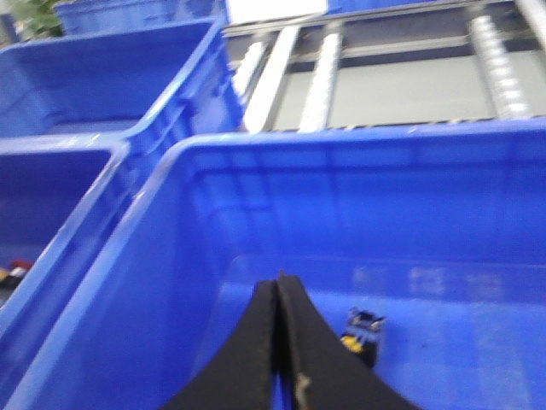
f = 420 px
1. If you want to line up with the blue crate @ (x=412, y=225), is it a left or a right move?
It's right for the blue crate @ (x=412, y=225).
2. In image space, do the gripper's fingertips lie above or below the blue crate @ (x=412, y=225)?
In the picture, the gripper's fingertips are below the blue crate @ (x=412, y=225).
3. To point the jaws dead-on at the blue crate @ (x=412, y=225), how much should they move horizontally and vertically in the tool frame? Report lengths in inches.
You'd move 5.1 inches to the right and 3.6 inches down.
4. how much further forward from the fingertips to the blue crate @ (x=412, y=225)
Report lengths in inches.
10.0 inches in the pointing direction.
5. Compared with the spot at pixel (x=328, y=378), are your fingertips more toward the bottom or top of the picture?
The fingertips are nearer the top of the picture than the spot at pixel (x=328, y=378).
